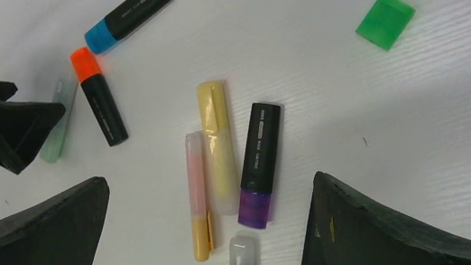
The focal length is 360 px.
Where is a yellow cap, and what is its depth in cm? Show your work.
Location: (211, 92)
Endpoints: (209, 82), (216, 132)
Size in the image = √((216 − 209)² + (132 − 82)²) = 50 px
Real size ≈ 4.2 cm
Depth = focal length × real size / size in the image = 360 × 4.2 / 50 = 30.2 cm
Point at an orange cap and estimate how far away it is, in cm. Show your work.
Location: (87, 66)
Endpoints: (78, 49), (90, 76)
Size in the image = √((90 − 78)² + (76 − 49)²) = 30 px
Real size ≈ 3.1 cm
Depth = focal length × real size / size in the image = 360 × 3.1 / 30 = 37.2 cm
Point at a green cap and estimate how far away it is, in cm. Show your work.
Location: (385, 21)
Endpoints: (370, 10), (401, 32)
Size in the image = √((401 − 370)² + (32 − 10)²) = 38 px
Real size ≈ 2.5 cm
Depth = focal length × real size / size in the image = 360 × 2.5 / 38 = 23.7 cm
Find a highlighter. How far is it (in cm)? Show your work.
Location: (221, 165)
Endpoints: (211, 82), (226, 214)
Size in the image = √((226 − 211)² + (214 − 82)²) = 133 px
Real size ≈ 11.7 cm
Depth = focal length × real size / size in the image = 360 × 11.7 / 133 = 31.7 cm
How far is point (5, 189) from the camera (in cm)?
48.4
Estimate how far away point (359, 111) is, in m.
0.26
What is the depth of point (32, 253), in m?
0.09
